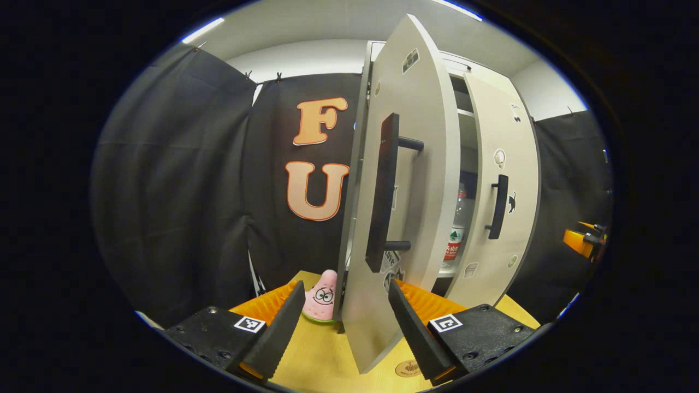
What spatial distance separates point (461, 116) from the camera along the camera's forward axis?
342 millimetres

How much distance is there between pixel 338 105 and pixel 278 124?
0.37 metres

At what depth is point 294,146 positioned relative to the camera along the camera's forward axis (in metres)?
0.87

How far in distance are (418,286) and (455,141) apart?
0.13 metres

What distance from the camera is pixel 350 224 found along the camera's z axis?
366 mm

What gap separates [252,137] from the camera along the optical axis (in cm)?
84.4

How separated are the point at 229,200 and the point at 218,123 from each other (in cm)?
45.9

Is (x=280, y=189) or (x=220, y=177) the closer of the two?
(x=220, y=177)

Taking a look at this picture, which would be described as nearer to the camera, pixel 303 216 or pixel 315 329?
pixel 315 329

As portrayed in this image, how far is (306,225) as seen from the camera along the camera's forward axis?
0.89 m

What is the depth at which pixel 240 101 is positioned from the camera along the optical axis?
2.434 feet

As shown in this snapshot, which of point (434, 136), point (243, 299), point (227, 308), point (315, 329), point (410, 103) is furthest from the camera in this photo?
point (243, 299)

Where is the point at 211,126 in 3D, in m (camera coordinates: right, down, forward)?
(-0.657, -0.389, 0.571)

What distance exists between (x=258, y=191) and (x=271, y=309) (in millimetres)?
907

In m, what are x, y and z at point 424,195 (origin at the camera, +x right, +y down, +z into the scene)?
(0.061, -0.003, 0.131)

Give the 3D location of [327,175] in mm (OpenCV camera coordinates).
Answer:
(-104, -129, 846)

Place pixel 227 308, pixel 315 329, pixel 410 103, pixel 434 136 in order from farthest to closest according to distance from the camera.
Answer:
pixel 227 308 → pixel 315 329 → pixel 410 103 → pixel 434 136

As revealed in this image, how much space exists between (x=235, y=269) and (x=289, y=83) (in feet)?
4.41

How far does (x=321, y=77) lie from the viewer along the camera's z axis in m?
0.87

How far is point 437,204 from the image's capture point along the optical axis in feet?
0.37

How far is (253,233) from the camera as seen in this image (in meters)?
0.85

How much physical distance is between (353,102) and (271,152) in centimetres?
55.9

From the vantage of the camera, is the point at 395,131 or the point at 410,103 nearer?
the point at 395,131
